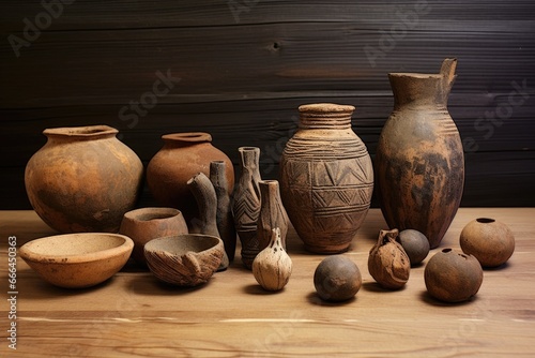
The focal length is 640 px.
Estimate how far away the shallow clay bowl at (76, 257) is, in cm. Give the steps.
Endpoints: (19, 254), (131, 254)
Real span ≈ 26.7 cm
Apparent span = 131 − 19 = 112 px
Distance from the camera = focal length × real span / apparent span = 640 × 26.7 / 112 = 152.6 cm
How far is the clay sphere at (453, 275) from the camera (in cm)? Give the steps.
Endpoints: (423, 275), (483, 275)
Real span ≈ 13.5 cm
Apparent span = 483 − 423 = 60 px
Distance from the camera = focal length × real span / apparent span = 640 × 13.5 / 60 = 144.0 cm
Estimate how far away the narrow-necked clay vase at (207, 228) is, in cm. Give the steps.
Endpoints: (198, 173), (216, 271)
Real span ≈ 26.6 cm
Apparent span = √((216 − 198)² + (271 − 173)²) = 100 px
Distance from the camera = focal length × real span / apparent span = 640 × 26.6 / 100 = 170.2 cm
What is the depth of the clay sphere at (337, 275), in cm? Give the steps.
Endpoints: (313, 278), (361, 278)
Real span ≈ 11.1 cm
Apparent span = 361 − 313 = 48 px
Distance from the camera = focal length × real span / apparent span = 640 × 11.1 / 48 = 148.0 cm
